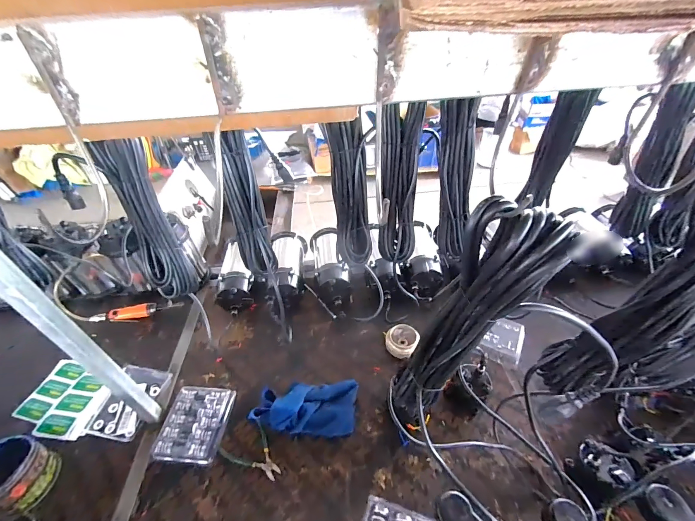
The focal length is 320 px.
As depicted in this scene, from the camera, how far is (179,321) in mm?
1021

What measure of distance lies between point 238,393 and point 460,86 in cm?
85.6

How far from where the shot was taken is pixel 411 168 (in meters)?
0.580

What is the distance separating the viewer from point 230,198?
22.69 inches

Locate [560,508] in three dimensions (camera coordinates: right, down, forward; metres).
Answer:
(0.324, 0.378, 0.484)

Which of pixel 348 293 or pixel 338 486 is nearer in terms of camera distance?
pixel 338 486

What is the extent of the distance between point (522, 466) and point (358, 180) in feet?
2.264

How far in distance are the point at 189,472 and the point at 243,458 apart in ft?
0.375

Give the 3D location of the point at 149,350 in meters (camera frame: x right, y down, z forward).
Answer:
(-0.596, 0.270, 0.958)

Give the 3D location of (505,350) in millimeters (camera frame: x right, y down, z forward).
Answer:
(435, 248, 875)

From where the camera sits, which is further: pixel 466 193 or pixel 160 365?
pixel 160 365

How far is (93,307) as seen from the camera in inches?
45.08

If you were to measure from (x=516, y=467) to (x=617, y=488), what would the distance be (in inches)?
6.54

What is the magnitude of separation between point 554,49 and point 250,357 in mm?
905

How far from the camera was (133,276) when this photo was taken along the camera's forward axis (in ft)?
3.462

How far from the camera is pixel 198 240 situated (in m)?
1.595

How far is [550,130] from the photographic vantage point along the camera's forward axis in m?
0.577

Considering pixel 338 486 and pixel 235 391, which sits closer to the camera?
pixel 338 486

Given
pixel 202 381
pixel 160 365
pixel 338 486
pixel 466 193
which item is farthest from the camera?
pixel 160 365

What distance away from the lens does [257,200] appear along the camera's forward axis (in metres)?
0.601

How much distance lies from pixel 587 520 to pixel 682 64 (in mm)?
597

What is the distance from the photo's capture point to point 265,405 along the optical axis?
30.34 inches

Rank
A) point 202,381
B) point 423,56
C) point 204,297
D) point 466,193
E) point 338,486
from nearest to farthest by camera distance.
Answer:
point 423,56, point 466,193, point 338,486, point 202,381, point 204,297
